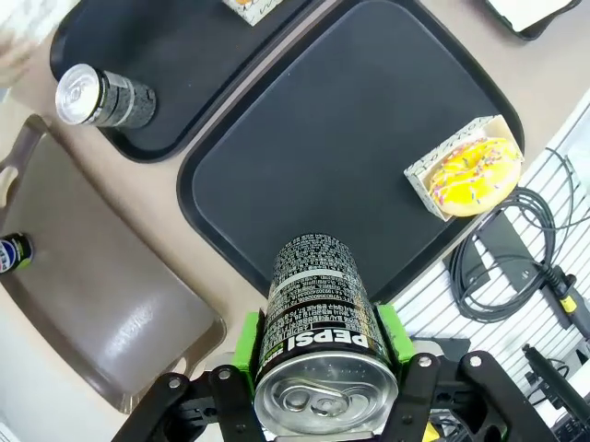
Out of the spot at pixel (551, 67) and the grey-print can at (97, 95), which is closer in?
grey-print can at (97, 95)

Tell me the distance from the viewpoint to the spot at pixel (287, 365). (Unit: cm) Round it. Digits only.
10

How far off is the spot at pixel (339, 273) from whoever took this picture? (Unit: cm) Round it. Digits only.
15

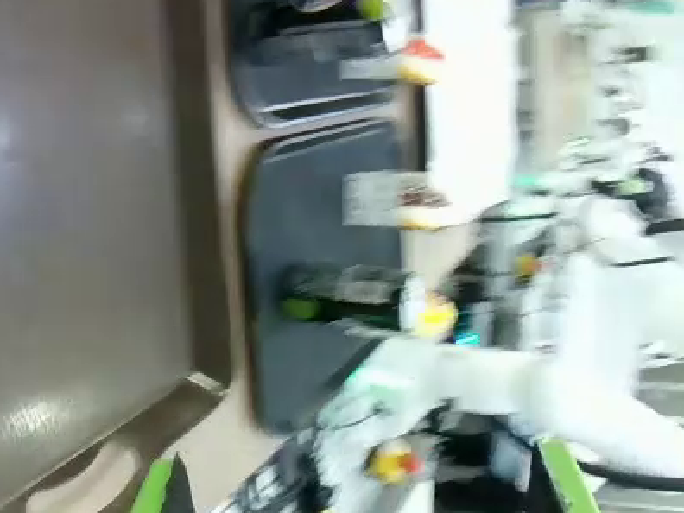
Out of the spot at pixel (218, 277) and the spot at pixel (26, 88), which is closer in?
spot at pixel (26, 88)

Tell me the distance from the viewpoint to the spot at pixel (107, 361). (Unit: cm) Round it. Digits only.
38

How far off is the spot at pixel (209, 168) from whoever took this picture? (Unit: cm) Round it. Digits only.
44

